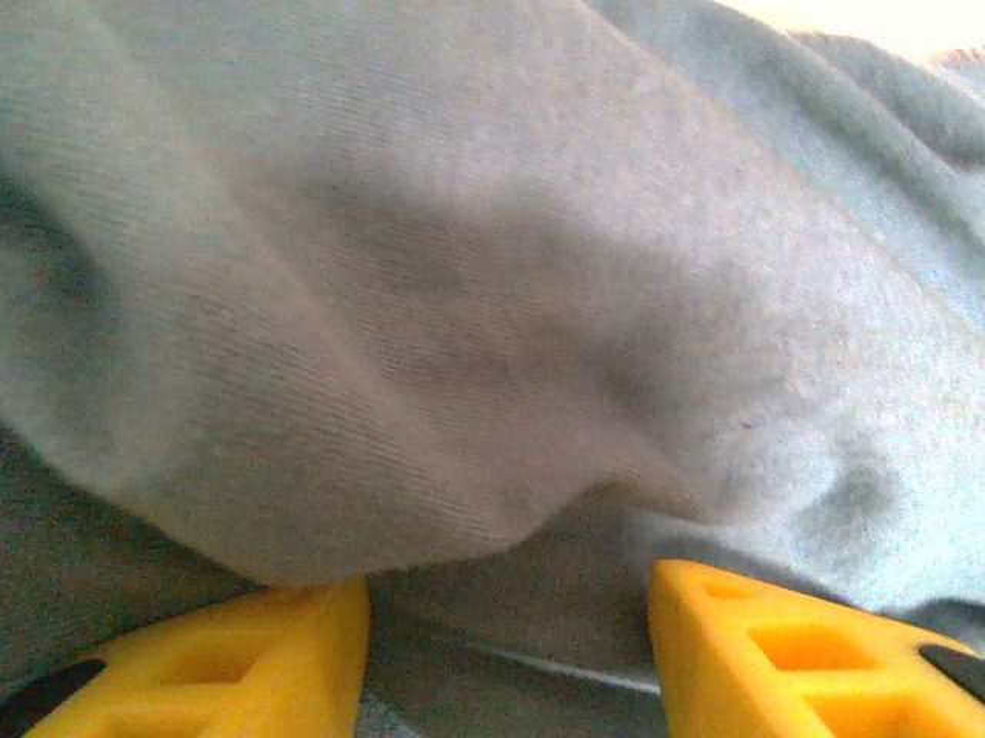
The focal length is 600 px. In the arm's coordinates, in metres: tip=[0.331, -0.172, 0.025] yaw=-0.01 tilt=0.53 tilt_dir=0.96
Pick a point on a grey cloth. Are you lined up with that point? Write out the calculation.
Grey cloth: pixel (494, 283)
Going straight down, the gripper lands at: (509, 589)
Error right in the image ~ -0.003 m
Error up in the image ~ 0.047 m
Image right, in the arm's axes = (cos(yaw), sin(yaw)) = (cos(-0.01), sin(-0.01)) = (1.000, -0.010)
Image up, in the arm's axes = (-sin(yaw), cos(yaw)) = (0.010, 1.000)
Move = error right * image right + error up * image up = -0.003 * (1.000, -0.010) + 0.047 * (0.010, 1.000) = (-0.003, 0.047) m
New position = tip + move = (0.331, -0.172) + (-0.003, 0.047) = (0.328, -0.125) m
Length of the move = sqrt((-0.003)**2 + 0.047**2) = 0.047 m
Lined up (within 0.02 m)? 0.047 >= 0.02, so no
